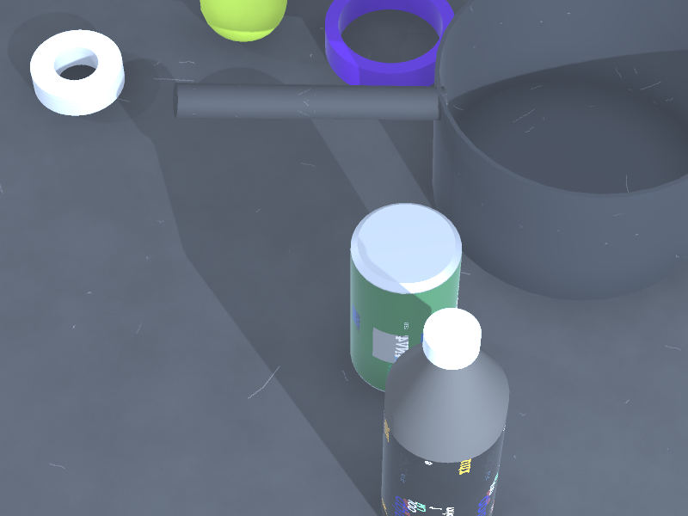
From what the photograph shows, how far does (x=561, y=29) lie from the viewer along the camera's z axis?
47.13 inches

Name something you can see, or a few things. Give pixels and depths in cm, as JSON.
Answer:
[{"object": "can", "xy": [398, 283], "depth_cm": 99.1}]

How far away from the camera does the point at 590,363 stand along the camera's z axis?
110.2 centimetres

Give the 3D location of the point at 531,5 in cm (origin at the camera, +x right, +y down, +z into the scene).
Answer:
(12.9, -17.3, 117.3)

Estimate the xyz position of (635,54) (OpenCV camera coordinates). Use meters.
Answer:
(0.205, -0.143, 1.200)

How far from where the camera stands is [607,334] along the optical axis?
1115 mm

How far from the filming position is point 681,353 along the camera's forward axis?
110.7 centimetres

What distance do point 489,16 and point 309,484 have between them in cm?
34.4

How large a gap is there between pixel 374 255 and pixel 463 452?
14.1cm

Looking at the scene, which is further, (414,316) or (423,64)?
(423,64)

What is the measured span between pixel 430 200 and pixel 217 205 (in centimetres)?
14.7

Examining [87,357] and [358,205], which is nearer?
[87,357]

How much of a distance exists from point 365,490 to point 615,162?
1.018 feet

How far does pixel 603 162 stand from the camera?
1.194 meters

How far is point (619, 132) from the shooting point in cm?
120.9

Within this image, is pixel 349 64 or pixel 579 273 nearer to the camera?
pixel 579 273

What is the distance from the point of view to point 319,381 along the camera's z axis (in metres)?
1.095

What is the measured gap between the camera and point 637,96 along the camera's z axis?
48.38 inches
